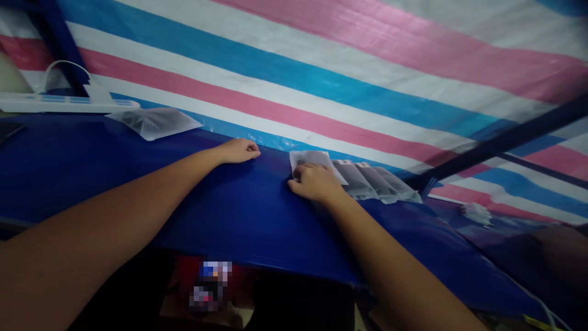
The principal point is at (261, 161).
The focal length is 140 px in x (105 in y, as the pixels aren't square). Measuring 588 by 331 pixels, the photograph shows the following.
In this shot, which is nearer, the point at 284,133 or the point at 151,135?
the point at 151,135

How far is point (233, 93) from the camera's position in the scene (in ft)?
1.359

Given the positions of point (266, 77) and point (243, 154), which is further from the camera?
point (266, 77)

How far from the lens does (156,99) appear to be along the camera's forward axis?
458 mm

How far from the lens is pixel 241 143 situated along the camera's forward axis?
1.051 feet

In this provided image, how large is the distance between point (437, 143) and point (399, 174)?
158 mm

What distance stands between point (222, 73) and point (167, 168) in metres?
0.369

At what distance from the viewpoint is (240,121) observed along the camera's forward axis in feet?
1.618

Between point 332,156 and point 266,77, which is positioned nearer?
point 266,77

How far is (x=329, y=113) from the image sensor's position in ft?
1.385

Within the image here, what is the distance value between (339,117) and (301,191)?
0.327 meters

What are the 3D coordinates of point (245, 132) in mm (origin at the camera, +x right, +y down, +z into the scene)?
(-57, -138, 507)

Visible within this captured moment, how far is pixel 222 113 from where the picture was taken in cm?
49.2

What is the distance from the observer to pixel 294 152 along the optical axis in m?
0.473

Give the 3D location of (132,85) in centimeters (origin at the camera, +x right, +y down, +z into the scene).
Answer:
(-39.2, -30.9, 43.6)

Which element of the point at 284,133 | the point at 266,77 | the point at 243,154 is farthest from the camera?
the point at 284,133

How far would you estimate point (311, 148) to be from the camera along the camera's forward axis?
513 millimetres

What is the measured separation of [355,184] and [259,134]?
350 millimetres

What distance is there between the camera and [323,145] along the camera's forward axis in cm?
50.8

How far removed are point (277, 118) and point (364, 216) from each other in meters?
0.384

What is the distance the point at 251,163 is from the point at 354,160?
1.323 ft

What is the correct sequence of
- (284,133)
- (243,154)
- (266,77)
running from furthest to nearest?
(284,133) → (266,77) → (243,154)

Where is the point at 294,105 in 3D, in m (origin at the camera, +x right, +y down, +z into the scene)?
(0.096, -0.221, 0.418)
